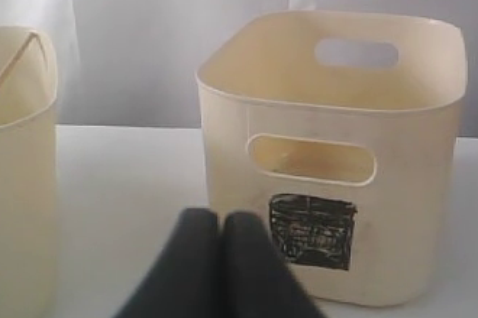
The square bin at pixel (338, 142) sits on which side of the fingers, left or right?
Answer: Confirmed: right.
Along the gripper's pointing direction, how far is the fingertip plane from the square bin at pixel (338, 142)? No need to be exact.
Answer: 11in along the approach axis.
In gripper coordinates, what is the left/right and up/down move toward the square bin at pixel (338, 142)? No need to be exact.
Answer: Shift 3in right and 5in down.
